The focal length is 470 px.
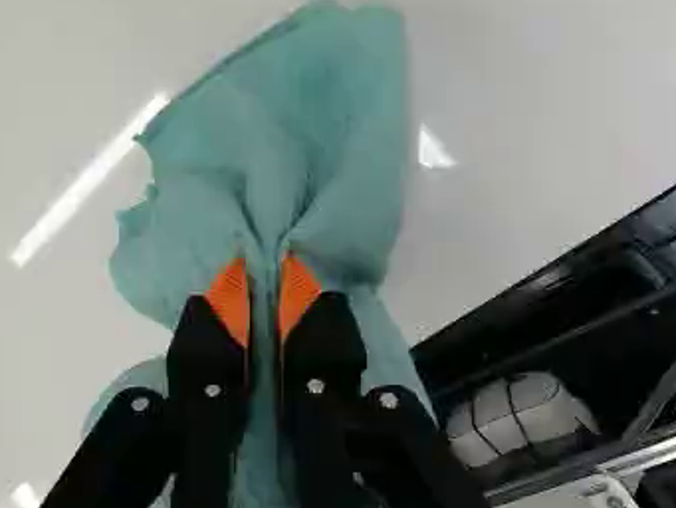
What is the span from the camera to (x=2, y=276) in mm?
363

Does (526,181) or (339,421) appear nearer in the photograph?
(339,421)

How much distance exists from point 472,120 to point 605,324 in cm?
57.7

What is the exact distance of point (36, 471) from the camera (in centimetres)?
41.7

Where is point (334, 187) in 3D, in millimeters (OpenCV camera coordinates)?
(-2, -27, 189)

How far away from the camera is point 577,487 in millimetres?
524

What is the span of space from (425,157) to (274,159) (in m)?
0.102

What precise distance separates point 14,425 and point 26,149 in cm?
25.7

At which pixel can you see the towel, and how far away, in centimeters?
(290,149), 19.5 centimeters

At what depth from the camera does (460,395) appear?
0.755 metres

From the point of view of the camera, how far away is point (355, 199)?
7.56 inches

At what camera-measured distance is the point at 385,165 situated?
0.204 metres

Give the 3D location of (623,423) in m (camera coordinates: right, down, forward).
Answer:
(0.332, 0.196, 0.649)

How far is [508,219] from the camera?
26.1 cm

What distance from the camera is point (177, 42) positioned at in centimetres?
27.0

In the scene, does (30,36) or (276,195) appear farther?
(30,36)

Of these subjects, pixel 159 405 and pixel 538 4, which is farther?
pixel 538 4

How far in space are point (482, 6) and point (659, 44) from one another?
0.251 feet
